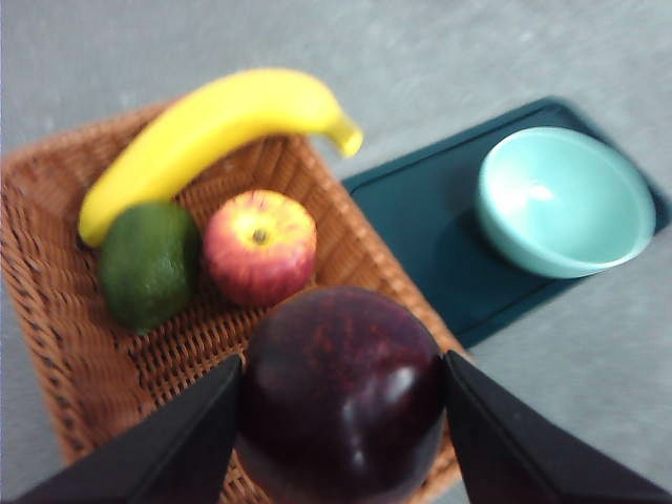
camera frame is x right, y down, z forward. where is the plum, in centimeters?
(0.0, 3.0, 10.2)
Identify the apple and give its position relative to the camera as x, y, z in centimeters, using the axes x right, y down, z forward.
(-4.8, -0.3, 27.4)
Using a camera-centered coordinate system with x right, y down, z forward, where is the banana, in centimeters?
(-9.2, -7.5, 30.7)
